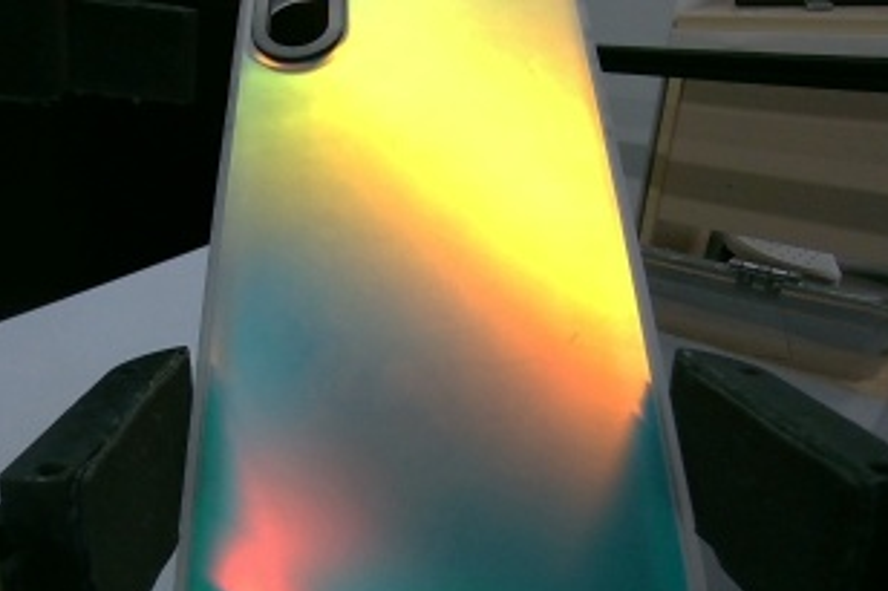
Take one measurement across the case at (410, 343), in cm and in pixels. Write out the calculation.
Physical size ≈ 7.3 cm
Endpoints: (200, 343), (655, 343)
Apparent size = 655 - 200 = 455 px
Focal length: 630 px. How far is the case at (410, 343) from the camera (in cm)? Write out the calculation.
Depth = focal length × physical size / apparent size = 630 × 7.3 / 455 = 10.1 cm
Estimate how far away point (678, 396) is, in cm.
9.3
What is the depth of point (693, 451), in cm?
9.1
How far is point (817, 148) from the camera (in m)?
1.176
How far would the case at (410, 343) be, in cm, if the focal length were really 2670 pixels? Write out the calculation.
Depth = focal length × physical size / apparent size = 2670 × 7.3 / 455 = 42.8 cm
